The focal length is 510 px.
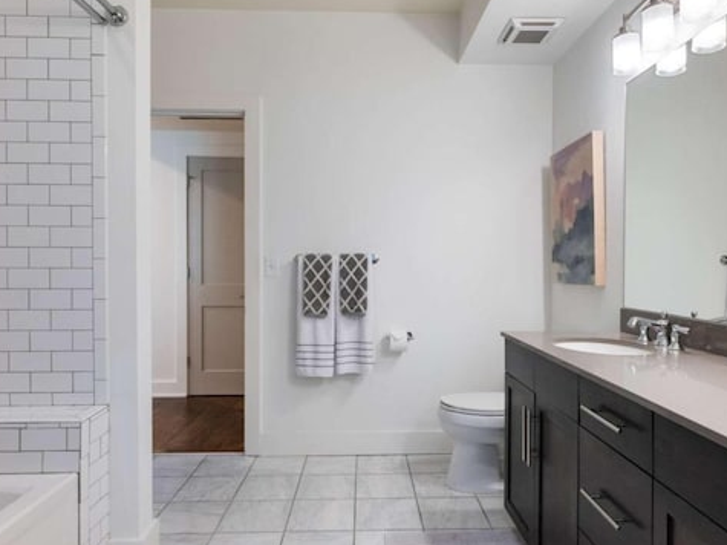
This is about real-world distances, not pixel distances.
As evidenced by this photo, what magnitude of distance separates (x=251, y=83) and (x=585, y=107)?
180 centimetres

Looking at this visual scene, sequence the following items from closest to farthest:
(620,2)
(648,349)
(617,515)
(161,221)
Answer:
1. (617,515)
2. (648,349)
3. (620,2)
4. (161,221)

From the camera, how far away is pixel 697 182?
169 centimetres

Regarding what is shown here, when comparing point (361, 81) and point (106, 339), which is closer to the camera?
point (106, 339)

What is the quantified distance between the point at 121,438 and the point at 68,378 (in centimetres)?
27

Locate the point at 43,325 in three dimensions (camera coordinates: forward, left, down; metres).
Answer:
(1.80, 1.09, 0.18)

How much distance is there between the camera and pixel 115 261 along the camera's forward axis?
1807mm

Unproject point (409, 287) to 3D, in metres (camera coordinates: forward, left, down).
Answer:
(2.96, -0.27, 0.08)

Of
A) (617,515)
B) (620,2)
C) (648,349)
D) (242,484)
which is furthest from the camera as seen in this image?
(242,484)

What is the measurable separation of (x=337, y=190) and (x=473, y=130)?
0.86 meters

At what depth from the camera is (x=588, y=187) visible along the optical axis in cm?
238

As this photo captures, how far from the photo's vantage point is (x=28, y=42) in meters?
1.79

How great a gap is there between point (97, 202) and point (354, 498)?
5.50 feet

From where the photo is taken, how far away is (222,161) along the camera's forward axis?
4264 millimetres

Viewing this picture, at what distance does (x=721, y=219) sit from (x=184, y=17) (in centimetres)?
281

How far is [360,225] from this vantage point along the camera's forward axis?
2.94 m

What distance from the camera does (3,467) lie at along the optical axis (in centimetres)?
162

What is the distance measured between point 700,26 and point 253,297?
235 cm

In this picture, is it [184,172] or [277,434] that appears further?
[184,172]

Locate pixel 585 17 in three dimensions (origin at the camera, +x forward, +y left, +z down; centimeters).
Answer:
(235, -104, -119)

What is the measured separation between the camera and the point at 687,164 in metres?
1.73

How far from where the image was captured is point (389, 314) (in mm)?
2958

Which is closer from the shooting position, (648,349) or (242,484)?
(648,349)
